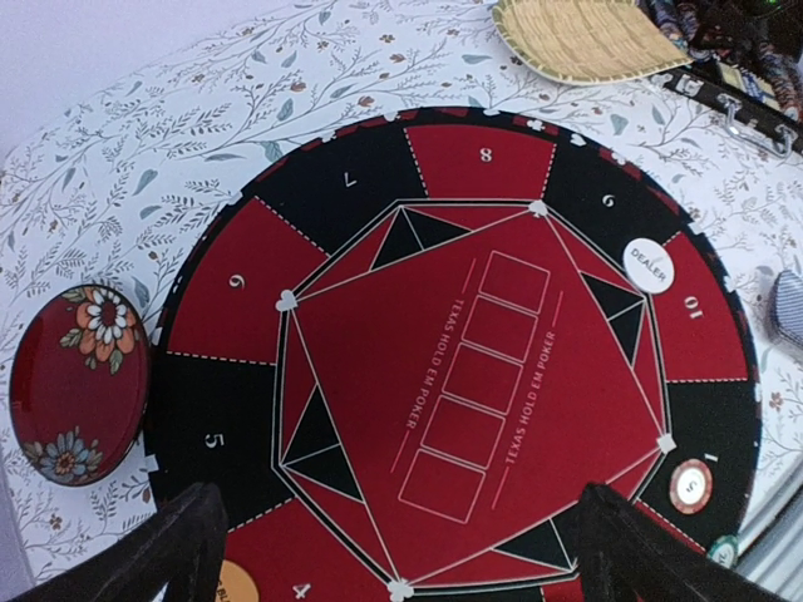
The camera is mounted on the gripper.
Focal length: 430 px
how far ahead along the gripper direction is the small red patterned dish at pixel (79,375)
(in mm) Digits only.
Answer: 151
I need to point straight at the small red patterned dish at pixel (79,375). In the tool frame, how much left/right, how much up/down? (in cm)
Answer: left by 25 / down by 8
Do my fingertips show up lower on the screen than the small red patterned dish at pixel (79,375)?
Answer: yes
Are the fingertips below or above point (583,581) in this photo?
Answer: above
